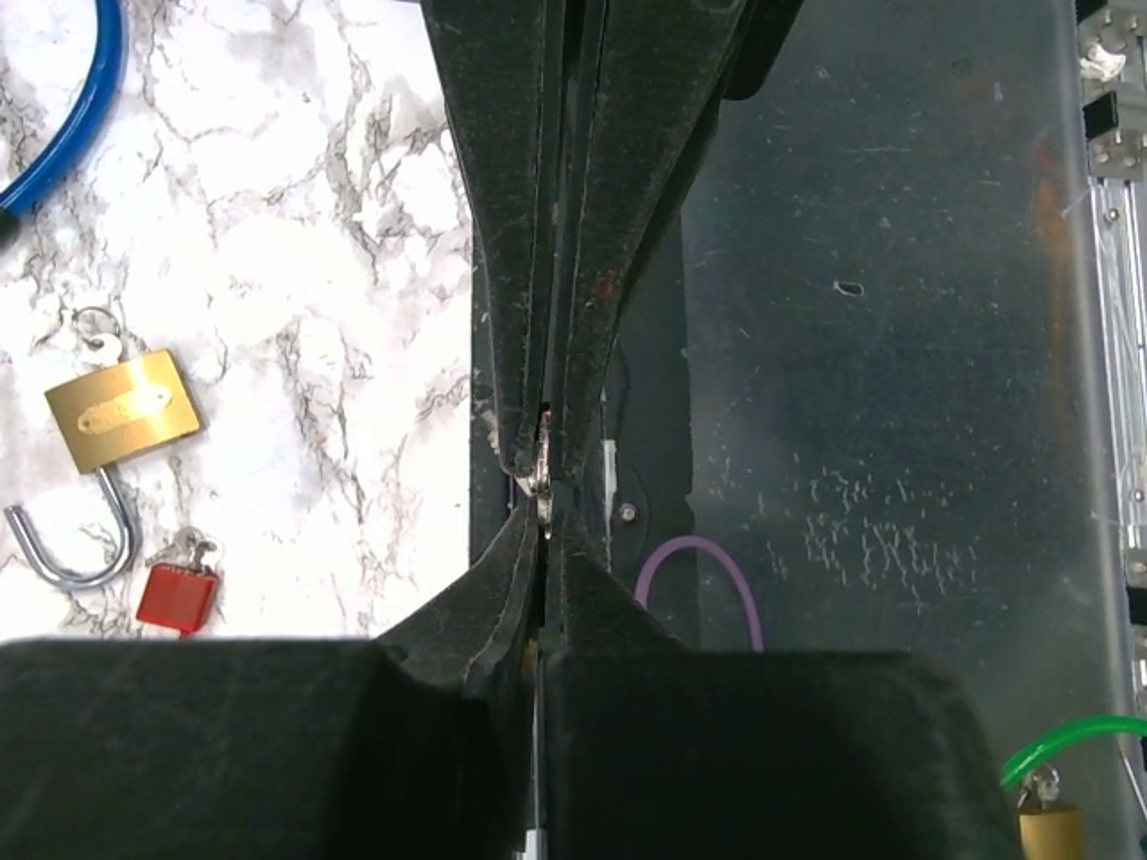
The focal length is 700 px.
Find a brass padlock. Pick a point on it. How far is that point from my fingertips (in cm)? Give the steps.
Where the fingertips would meet: at (548, 527), depth ≈ 14.9 cm
Brass padlock: at (120, 411), depth ≈ 38.6 cm
Ahead = object depth − fingertip depth = 38.6 − 14.9 = 23.7 cm
Right of the fingertips ≈ -24.7 cm
Down from the fingertips ≈ -3.4 cm
Straight-line distance = √(ahead² + right² + down²) = √(23.7² + (-24.7)² + (-3.4)²) = 34.4 cm
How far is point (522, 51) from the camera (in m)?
0.09
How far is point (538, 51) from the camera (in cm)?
8.9
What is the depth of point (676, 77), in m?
0.09
